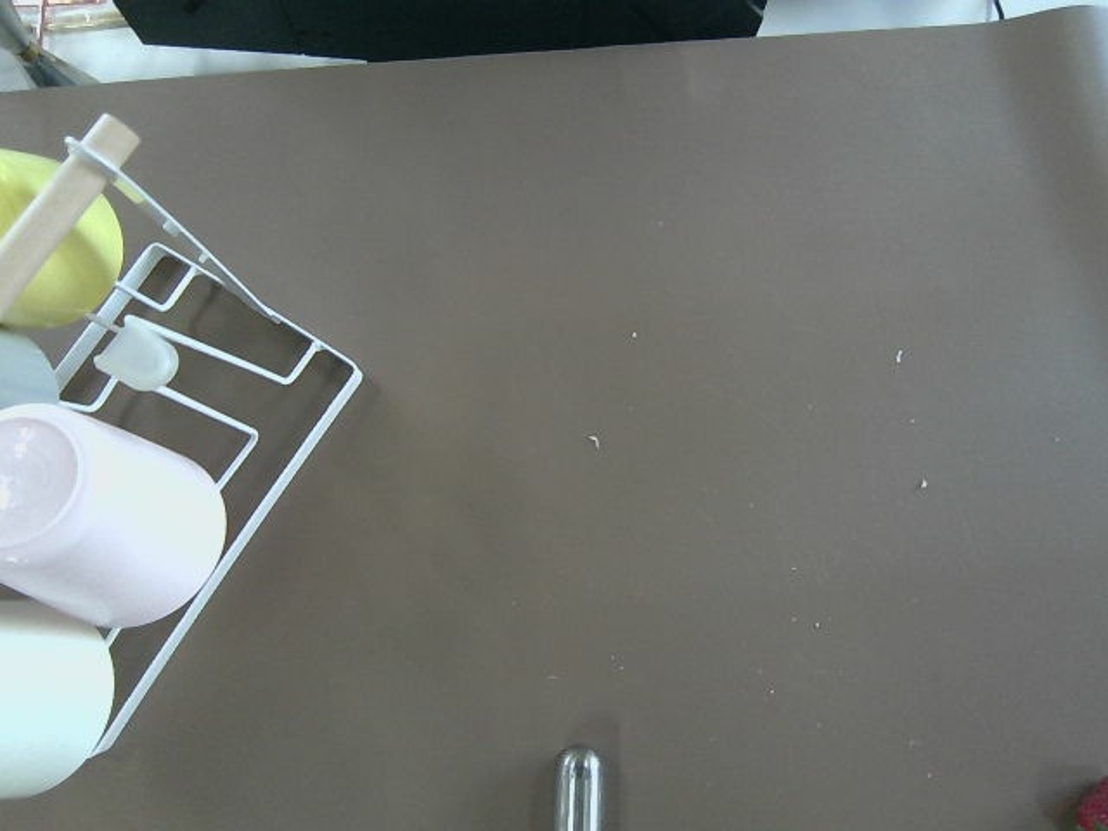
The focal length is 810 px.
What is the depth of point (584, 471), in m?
0.428
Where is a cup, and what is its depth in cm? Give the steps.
Pixel: (113, 520)
Opposite edges: (58, 608), (129, 435)
Size in the image = sqrt((129 - 58)^2 + (608 - 435)^2) = 187 px
True size: about 6.6 cm
Distance = focal length * true size / size in the image = 810 * 6.6 / 187 = 28.6 cm
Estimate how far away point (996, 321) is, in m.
0.453
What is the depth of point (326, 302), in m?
0.439
